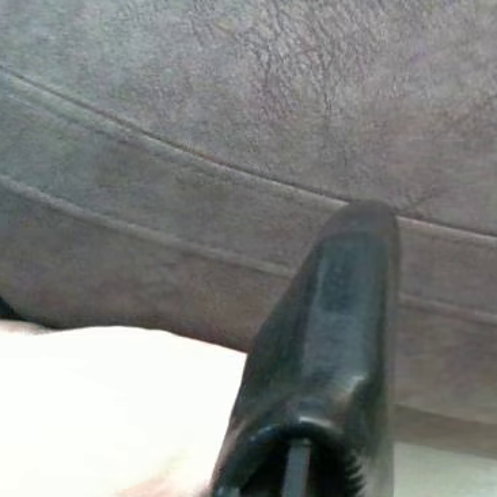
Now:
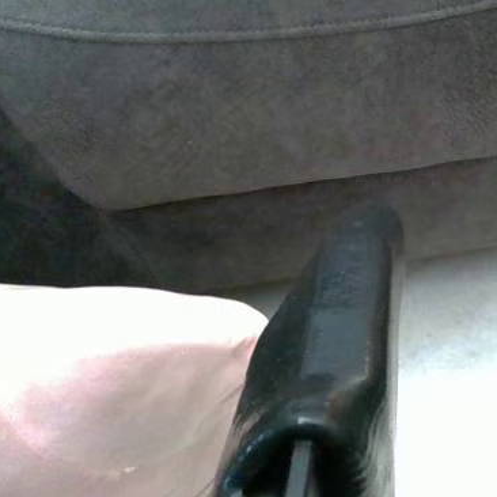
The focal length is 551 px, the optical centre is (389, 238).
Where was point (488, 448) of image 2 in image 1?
out of view
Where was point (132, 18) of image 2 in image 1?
[140, 210]
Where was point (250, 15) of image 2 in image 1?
[302, 255]
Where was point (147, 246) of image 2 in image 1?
hidden
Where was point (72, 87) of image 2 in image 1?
[38, 251]
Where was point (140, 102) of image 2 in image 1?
[124, 292]
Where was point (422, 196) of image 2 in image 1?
[444, 435]
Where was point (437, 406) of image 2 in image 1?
out of view
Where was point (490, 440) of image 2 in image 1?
out of view
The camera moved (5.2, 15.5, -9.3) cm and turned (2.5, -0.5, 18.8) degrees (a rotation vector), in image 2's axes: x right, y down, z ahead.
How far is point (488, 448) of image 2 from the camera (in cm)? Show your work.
In image 1: out of view, so can't triangulate
Depth ~ 48.1 cm
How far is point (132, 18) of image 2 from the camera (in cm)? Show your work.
In image 1: (140, 210)
Lens distortion: small
Without the rotation = (140, 210) rotated by (-2.5, 0.5, -18.8) degrees = (153, 314)
Disparity in y = 314 - 18 = 296 px
Pixels from centre = 314 - 238 = 76 px
Depth = (focal length * move down - pixels from centre * move ahead) / disparity = (551 * 15.5 - 76 * (-9.3)) / 296 = (8540.5 - (-706.8)) / 296 = 9247.3 / 296 = 31.2 cm
